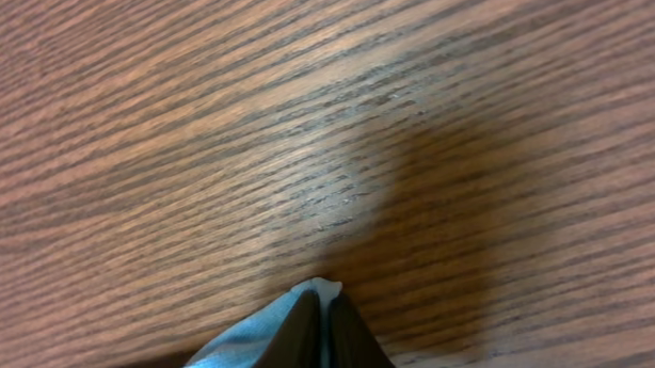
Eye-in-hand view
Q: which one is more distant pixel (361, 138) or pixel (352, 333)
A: Pixel (361, 138).
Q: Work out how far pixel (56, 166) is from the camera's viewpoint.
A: Around 0.111 m.
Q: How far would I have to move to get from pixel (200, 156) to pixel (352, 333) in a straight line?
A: Around 0.066 m.
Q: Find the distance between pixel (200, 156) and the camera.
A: Around 0.101 m.
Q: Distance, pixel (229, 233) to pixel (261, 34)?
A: Around 0.057 m.
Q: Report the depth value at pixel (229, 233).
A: Around 0.102 m.
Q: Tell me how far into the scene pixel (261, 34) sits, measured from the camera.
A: Around 0.095 m.
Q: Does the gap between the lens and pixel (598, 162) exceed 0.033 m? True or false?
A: True.
